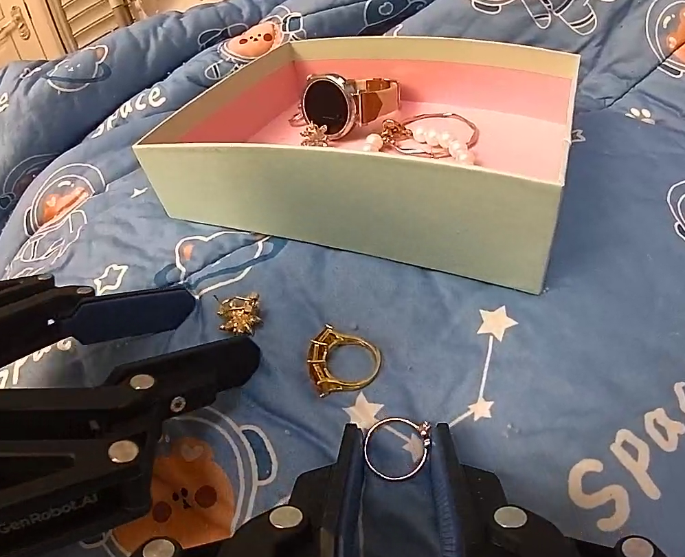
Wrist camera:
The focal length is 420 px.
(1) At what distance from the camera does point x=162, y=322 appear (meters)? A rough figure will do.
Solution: That's 0.16 m.
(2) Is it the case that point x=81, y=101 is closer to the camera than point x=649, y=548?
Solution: No
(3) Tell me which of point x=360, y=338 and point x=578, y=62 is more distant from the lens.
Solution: point x=578, y=62
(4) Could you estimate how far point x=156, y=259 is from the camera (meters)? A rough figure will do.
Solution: I'd estimate 0.20 m.
